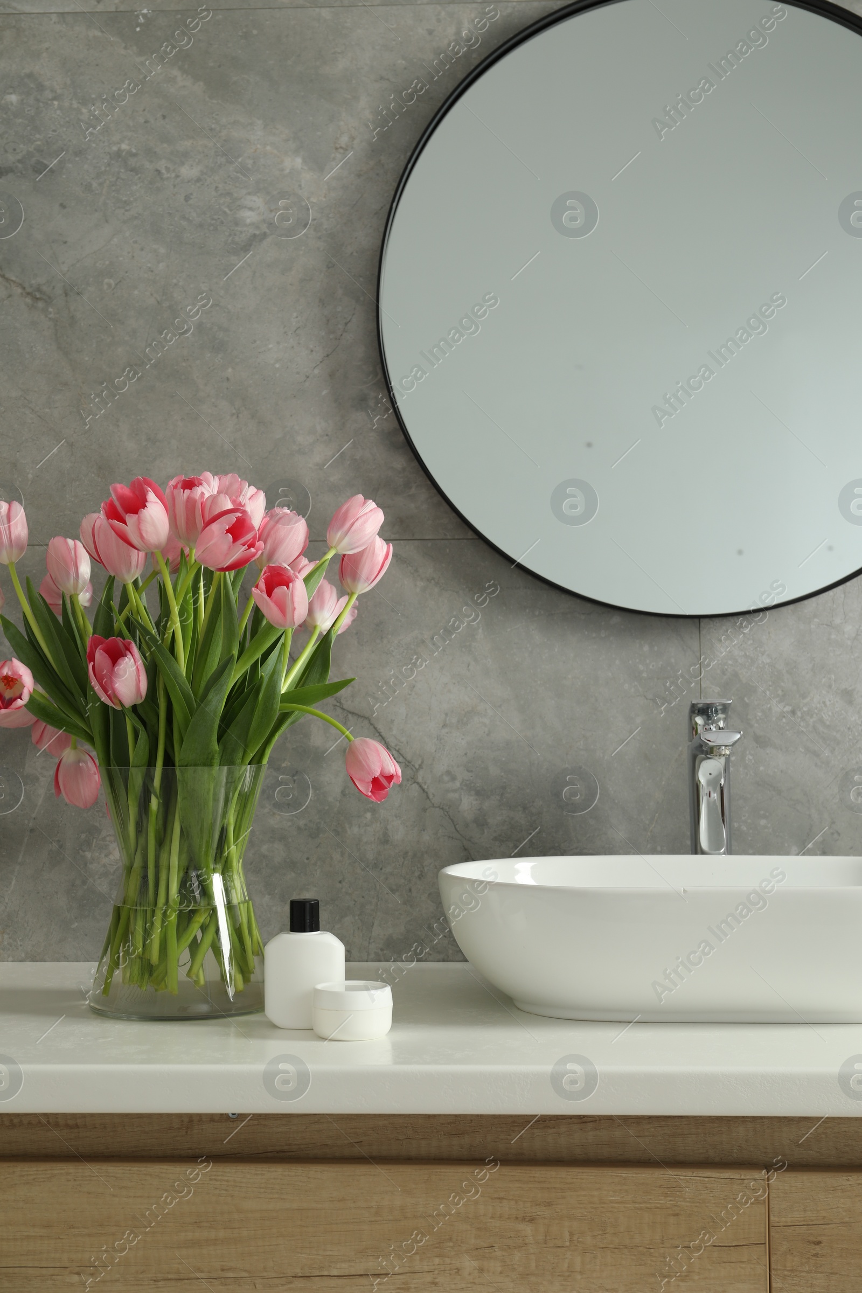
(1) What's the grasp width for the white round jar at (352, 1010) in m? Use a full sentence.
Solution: A gripper closing on the white round jar at (352, 1010) needs an opening of about 0.061 metres.
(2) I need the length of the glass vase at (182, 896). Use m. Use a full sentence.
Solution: The estimated length of the glass vase at (182, 896) is 0.205 metres.
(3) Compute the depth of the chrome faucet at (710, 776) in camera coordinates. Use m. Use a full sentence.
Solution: From the lens, the chrome faucet at (710, 776) is about 1.315 metres away.
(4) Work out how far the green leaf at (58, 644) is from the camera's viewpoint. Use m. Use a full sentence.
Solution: The range from the camera to the green leaf at (58, 644) is 1.201 metres.
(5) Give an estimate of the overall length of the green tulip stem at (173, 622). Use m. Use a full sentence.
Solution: A ruler laid along the green tulip stem at (173, 622) would read about 0.358 metres.
